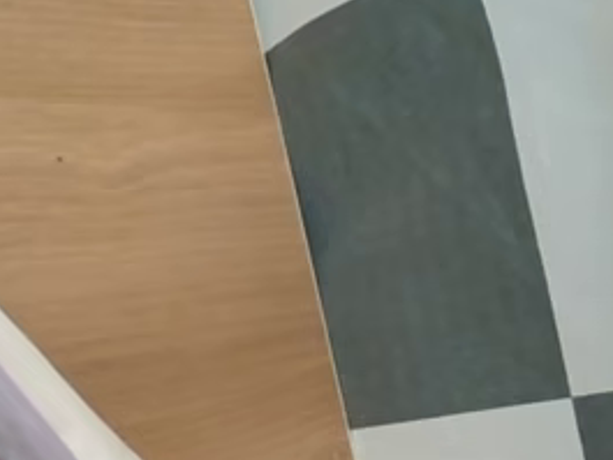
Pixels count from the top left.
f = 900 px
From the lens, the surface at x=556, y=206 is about 301 mm away.
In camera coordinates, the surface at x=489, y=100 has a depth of 316 mm.
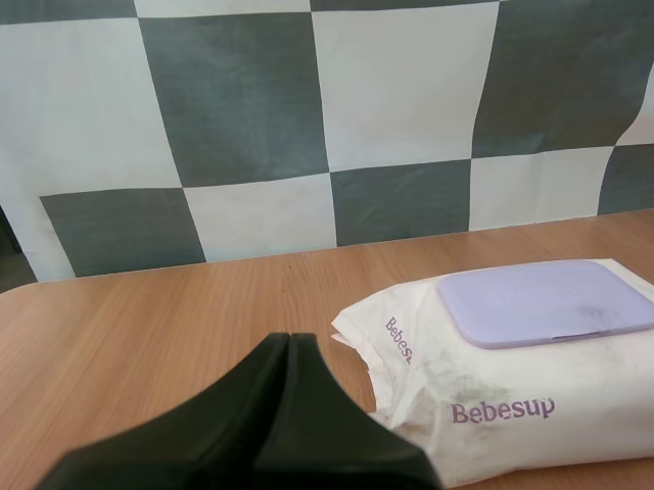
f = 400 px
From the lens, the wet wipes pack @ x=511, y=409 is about 190 mm away.
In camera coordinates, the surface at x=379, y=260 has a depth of 426 mm.
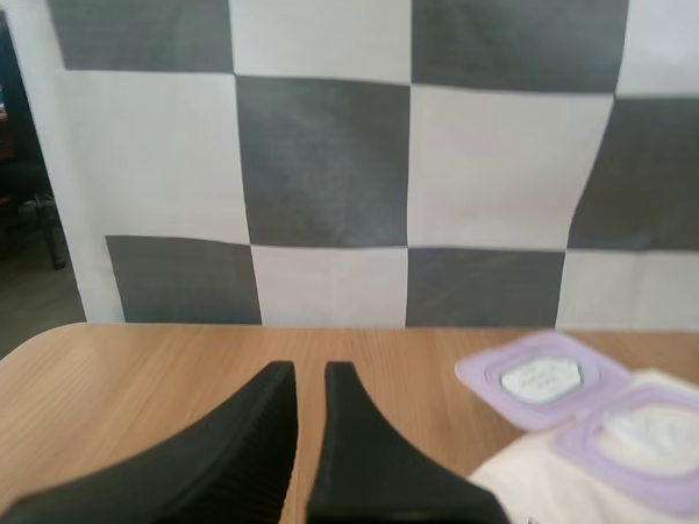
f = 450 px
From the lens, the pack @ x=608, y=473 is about 205 mm away.
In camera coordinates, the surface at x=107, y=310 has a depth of 503 mm.
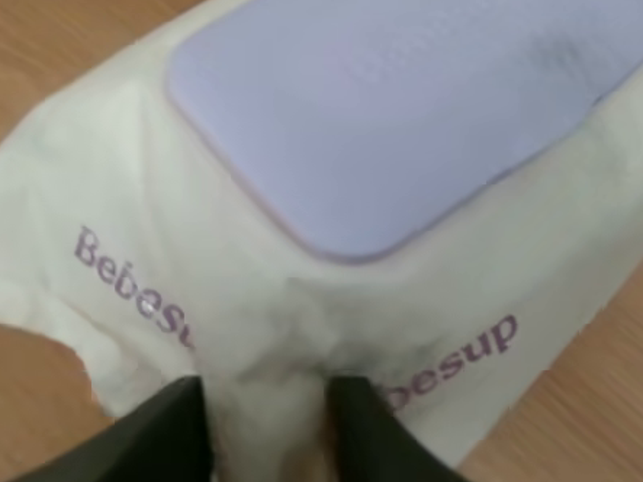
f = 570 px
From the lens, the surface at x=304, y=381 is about 112 mm away.
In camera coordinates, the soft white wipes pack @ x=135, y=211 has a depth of 113 mm.
